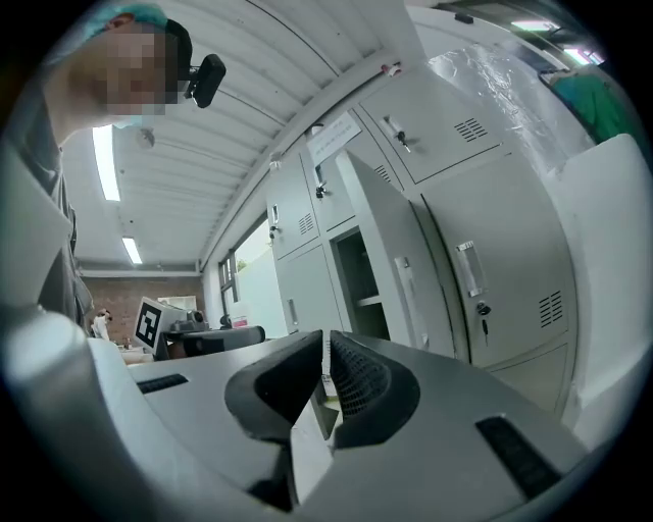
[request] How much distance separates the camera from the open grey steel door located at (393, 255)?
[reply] Approximately 145 mm.
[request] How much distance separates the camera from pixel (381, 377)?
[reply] Approximately 56 mm.
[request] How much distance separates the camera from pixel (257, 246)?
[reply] Approximately 2539 mm.
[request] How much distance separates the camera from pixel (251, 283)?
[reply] Approximately 2573 mm.
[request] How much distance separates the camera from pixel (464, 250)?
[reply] Approximately 250 mm.
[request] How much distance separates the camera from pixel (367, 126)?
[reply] Approximately 408 mm.
